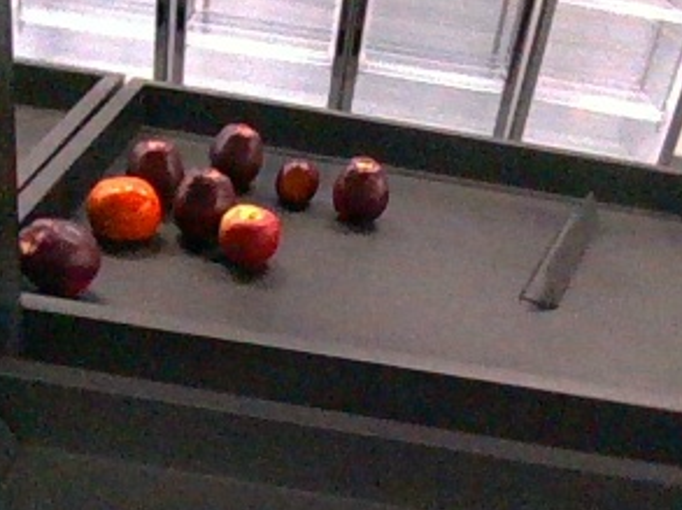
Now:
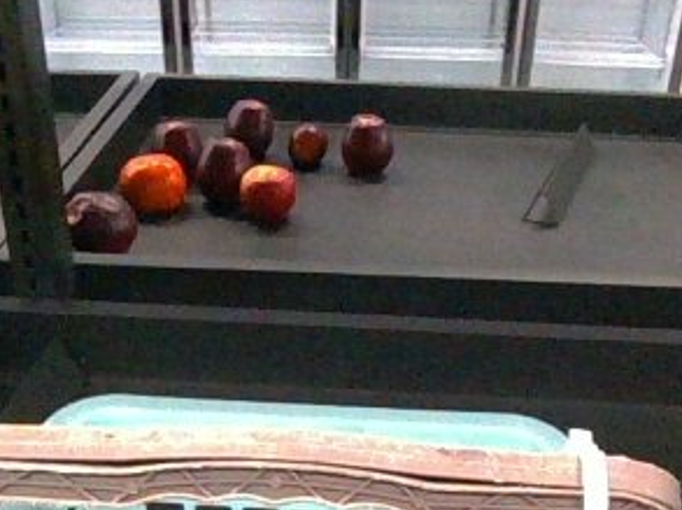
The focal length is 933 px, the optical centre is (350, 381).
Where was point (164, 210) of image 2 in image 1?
[133, 240]
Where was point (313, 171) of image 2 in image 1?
[300, 211]
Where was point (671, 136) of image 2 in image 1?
[678, 215]
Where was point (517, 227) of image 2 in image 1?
[513, 305]
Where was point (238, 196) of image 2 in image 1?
[216, 236]
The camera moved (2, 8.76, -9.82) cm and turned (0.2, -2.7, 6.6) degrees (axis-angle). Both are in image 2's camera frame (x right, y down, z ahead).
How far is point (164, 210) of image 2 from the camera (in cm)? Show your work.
Same point in image 1: (133, 240)
Lens distortion: small
Corrected for the turn = (133, 240) rotated by (-0.2, 2.7, -6.6) degrees = (165, 268)
Parallax in y = 268 - 210 = 58 px
Pixels from centre = 268 - 381 = -113 px
Depth = (focal length * move down - pixels from centre * move ahead) / parallax = (933 * 8.76 - (-113) * (-9.82)) / 58 = (8173.08 - 1109.66) / 58 = 7063.42 / 58 = 121.8 cm
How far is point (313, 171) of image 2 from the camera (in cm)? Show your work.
Same point in image 1: (300, 211)
Lens distortion: small
Corrected for the turn = (300, 211) rotated by (-0.2, 2.7, -6.6) degrees = (325, 219)
Parallax in y = 219 - 171 = 48 px
Pixels from centre = 219 - 381 = -162 px
Depth = (focal length * move down - pixels from centre * move ahead) / parallax = (933 * 8.76 - (-162) * (-9.82)) / 48 = (8173.08 - 1590.84) / 48 = 6582.24 / 48 = 137.1 cm
